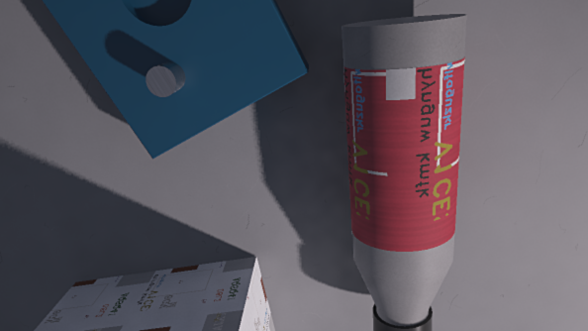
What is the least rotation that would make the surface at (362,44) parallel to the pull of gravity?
43 degrees

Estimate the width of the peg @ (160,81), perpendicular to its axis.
12 millimetres

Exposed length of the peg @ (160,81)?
14 millimetres

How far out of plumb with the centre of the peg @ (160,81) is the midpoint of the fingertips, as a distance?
79 millimetres

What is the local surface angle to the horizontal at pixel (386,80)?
23 degrees

